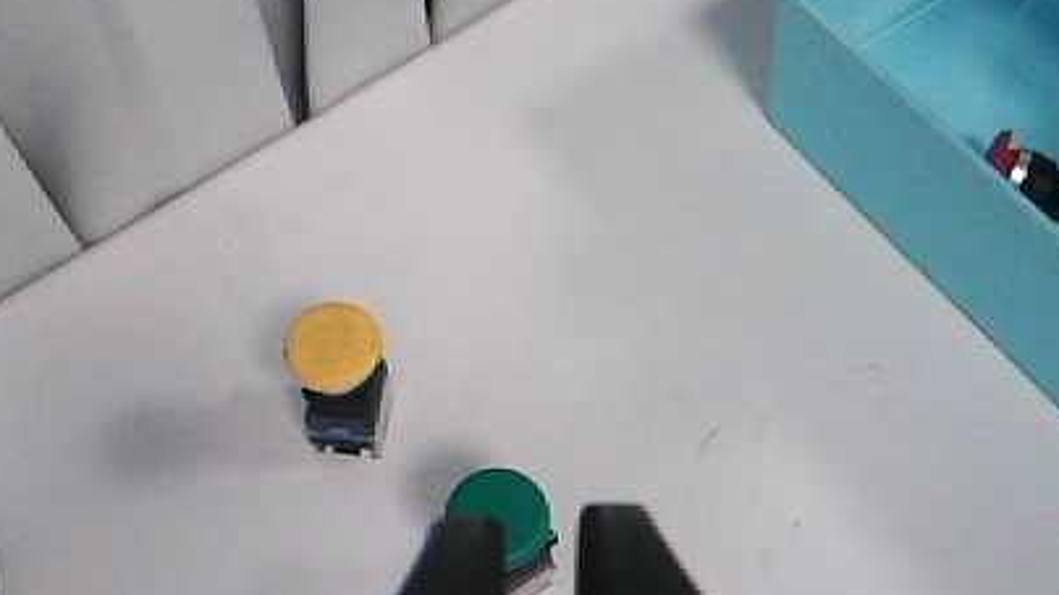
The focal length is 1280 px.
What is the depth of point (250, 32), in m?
0.564
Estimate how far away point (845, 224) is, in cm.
61.6
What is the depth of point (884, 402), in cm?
57.1
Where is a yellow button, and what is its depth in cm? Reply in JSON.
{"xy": [331, 349], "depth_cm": 49.4}
